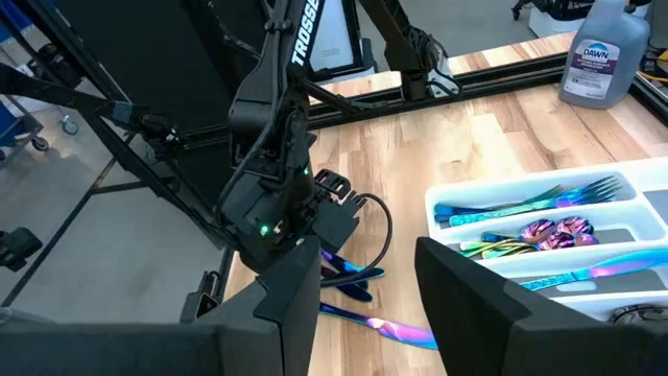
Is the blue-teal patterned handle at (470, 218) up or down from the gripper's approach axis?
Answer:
down
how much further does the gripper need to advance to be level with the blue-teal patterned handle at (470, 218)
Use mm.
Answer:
343 mm
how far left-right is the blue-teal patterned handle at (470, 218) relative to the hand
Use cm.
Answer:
right 18.2 cm
